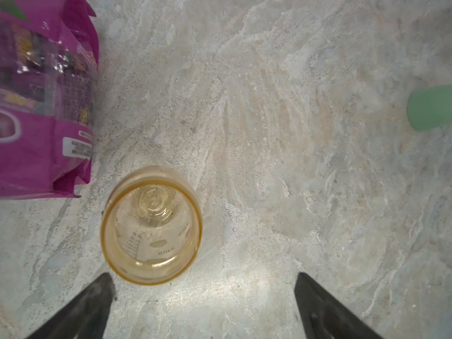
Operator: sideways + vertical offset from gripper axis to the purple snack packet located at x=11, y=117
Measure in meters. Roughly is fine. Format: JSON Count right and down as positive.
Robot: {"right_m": -0.12, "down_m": -0.06}
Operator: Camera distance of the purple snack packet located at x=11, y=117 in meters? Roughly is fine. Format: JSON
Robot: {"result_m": 0.12}
